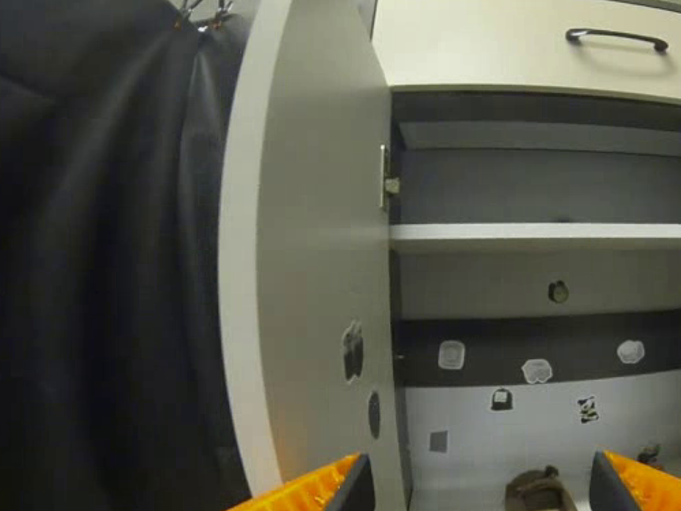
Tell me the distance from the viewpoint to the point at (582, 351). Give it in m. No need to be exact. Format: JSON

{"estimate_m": 0.56}

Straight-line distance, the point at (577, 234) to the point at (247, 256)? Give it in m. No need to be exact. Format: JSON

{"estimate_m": 0.33}

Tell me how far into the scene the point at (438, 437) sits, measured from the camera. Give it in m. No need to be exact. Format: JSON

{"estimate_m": 0.61}

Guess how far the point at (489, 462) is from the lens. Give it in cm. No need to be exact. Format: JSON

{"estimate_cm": 59}

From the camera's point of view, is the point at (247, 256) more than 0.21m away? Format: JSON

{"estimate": false}

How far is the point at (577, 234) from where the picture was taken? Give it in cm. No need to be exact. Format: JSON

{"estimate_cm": 36}

